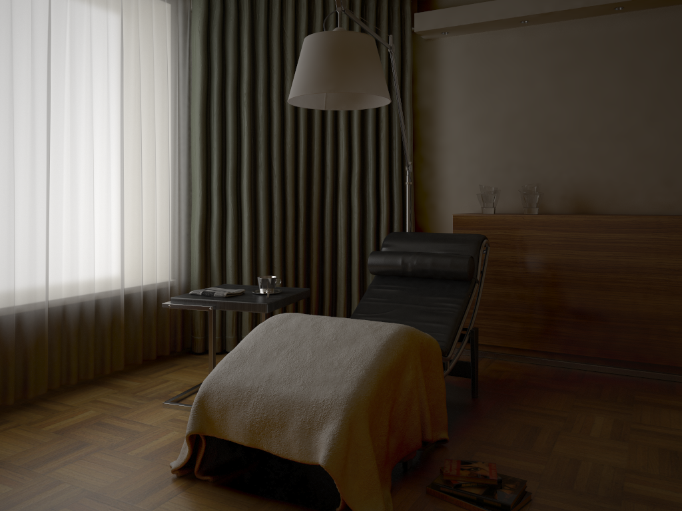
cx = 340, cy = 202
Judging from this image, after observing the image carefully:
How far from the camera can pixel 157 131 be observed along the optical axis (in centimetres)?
356

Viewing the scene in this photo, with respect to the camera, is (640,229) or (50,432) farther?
(640,229)

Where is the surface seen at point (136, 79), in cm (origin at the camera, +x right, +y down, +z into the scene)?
(-118, -71, 340)

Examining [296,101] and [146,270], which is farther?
[146,270]

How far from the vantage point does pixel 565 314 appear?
136 inches

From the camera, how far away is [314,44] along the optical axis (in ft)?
7.99

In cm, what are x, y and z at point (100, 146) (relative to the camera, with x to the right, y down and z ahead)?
(-131, -31, 320)

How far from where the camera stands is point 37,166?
9.34 feet

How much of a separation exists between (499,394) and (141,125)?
2.48 metres

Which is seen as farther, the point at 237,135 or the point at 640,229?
the point at 237,135

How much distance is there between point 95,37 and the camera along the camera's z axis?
3176 mm

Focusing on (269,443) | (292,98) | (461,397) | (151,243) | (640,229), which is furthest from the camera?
(151,243)

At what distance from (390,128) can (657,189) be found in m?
1.74

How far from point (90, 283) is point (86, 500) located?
4.58ft

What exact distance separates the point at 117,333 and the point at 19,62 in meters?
1.50

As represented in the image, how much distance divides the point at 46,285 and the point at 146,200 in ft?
2.61

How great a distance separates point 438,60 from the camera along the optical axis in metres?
4.27

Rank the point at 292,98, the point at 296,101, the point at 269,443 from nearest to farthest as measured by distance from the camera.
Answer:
the point at 269,443 → the point at 292,98 → the point at 296,101

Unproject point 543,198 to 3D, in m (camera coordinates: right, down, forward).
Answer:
(1.35, -0.03, 3.93)

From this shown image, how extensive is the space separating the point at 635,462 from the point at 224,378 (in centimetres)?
156

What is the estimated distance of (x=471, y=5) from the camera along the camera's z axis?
12.9ft

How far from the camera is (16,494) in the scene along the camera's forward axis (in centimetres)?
196

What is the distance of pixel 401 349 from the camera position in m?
2.09
